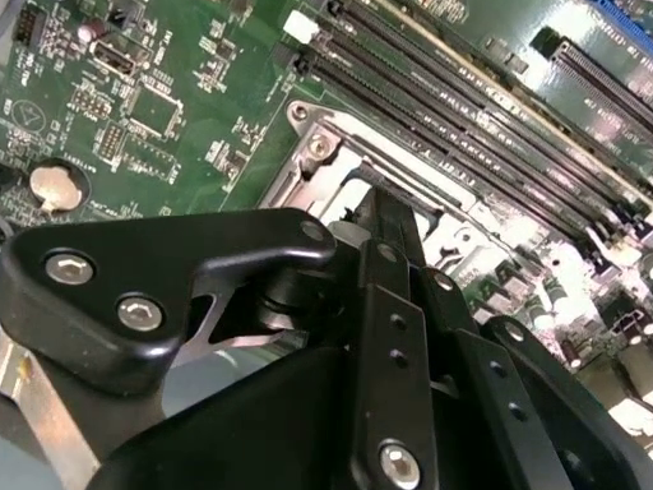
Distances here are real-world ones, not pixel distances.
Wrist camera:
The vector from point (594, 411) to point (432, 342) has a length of 1.3 inches.
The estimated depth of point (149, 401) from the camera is 2.9 inches.
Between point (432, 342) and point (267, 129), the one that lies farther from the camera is point (267, 129).
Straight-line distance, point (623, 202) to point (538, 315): 2.4 inches.
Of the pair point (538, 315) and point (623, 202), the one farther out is point (538, 315).
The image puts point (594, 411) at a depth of 3.8 inches.
